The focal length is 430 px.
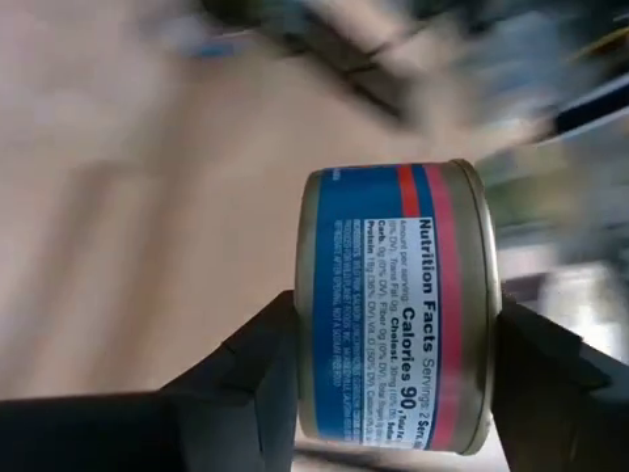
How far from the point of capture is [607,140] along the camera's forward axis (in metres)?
3.242

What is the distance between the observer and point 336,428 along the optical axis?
0.320 ft

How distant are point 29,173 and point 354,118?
1.083 feet

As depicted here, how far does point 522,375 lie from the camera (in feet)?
0.241

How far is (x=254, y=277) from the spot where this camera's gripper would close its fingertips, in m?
0.290

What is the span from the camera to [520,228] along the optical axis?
0.326 m

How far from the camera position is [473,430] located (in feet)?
0.309

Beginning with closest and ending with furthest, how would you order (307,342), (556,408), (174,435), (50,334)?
(174,435) → (556,408) → (307,342) → (50,334)

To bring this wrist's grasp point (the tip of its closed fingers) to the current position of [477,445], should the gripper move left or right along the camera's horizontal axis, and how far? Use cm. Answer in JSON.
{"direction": "right", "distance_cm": 1.7}

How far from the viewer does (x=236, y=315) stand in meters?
0.369

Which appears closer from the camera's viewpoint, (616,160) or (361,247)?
(361,247)

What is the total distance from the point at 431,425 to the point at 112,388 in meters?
0.277

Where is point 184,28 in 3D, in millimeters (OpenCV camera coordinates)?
(-116, -187, 392)

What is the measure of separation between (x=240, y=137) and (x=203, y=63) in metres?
0.076

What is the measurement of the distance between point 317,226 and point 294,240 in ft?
1.054

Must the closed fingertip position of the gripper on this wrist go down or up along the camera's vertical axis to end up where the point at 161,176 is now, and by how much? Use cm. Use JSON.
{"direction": "up", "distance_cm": 6.8}

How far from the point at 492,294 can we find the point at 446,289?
0.033ft

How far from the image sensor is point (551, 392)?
6.4 cm

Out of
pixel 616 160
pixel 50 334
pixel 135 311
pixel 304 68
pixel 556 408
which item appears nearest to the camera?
pixel 556 408

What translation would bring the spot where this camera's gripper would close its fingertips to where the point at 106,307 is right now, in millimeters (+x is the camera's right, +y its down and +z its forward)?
(-168, 32, 209)

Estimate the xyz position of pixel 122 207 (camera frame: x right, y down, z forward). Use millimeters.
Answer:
(-146, -22, 339)

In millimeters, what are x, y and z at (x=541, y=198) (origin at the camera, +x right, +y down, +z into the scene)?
(169, -28, 299)

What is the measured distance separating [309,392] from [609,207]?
370.3 cm

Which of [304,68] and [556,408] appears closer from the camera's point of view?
[556,408]

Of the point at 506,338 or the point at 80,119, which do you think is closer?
the point at 506,338

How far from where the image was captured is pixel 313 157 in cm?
45.9

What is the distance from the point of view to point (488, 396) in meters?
0.090
